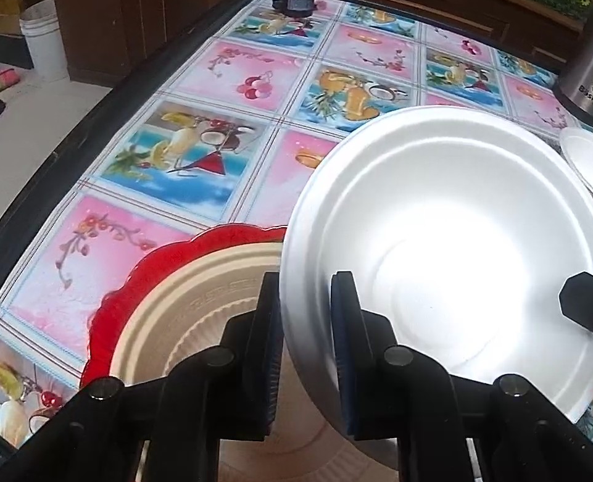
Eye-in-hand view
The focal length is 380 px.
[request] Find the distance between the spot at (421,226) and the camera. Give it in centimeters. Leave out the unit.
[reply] 15.0
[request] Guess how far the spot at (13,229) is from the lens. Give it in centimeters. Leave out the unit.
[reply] 26.7
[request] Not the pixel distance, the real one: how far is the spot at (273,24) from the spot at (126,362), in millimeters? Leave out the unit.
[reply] 524
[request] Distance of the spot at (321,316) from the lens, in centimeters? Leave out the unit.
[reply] 11.0
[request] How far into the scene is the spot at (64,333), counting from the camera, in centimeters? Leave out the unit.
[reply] 23.0
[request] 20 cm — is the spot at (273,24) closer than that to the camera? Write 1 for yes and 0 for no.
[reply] 0
